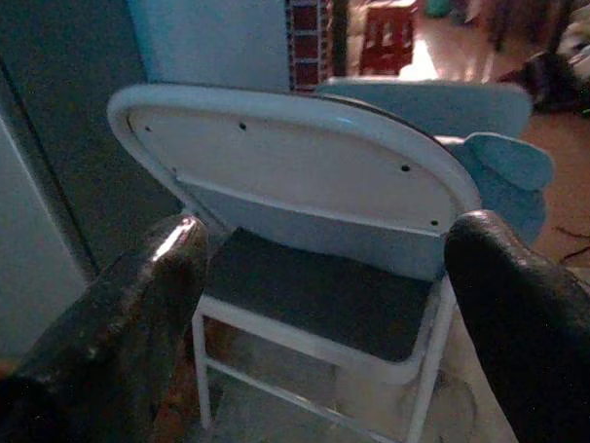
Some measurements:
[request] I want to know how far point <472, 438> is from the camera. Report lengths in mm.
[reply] 777mm.
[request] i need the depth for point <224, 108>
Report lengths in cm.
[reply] 30.7cm.
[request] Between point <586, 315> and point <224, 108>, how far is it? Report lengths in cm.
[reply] 28.6cm.
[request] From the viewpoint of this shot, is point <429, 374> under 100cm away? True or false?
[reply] True.
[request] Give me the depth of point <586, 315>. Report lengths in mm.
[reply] 62mm.
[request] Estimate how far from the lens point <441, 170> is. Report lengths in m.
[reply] 0.284m.
